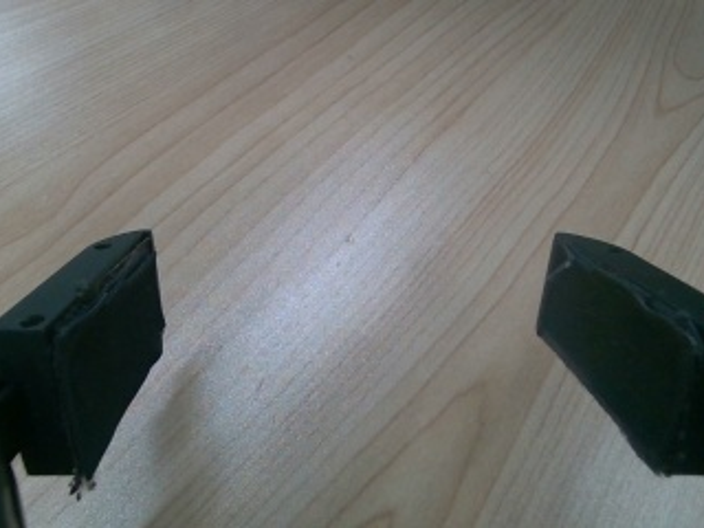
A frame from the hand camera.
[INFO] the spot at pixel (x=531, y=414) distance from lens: 125 millimeters
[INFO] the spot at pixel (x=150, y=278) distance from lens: 92 millimeters
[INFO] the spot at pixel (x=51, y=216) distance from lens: 135 millimeters
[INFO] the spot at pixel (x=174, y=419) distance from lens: 113 millimeters
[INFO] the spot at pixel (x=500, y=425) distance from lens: 123 millimeters
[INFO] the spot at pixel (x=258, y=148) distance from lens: 158 millimeters
